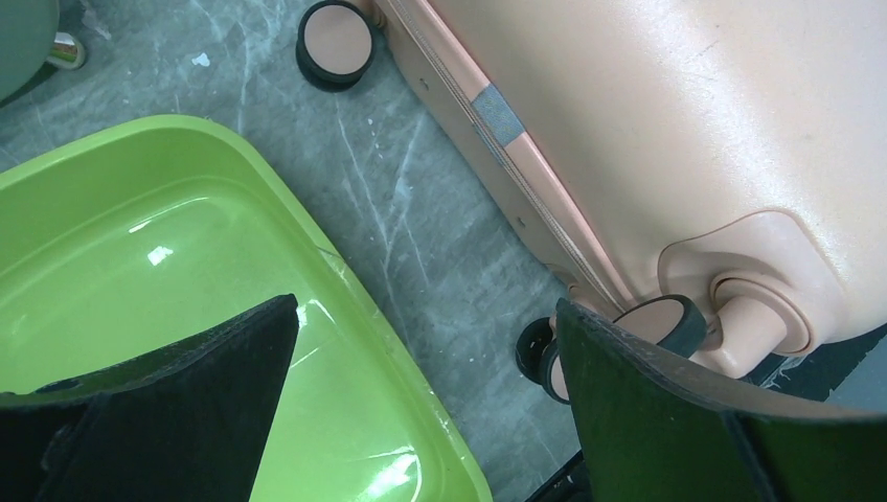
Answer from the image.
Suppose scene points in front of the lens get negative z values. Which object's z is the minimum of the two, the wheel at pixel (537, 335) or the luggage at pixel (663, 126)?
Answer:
the wheel
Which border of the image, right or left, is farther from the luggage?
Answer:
left
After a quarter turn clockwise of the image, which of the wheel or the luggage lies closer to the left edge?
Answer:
the wheel
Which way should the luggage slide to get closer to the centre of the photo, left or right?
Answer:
left
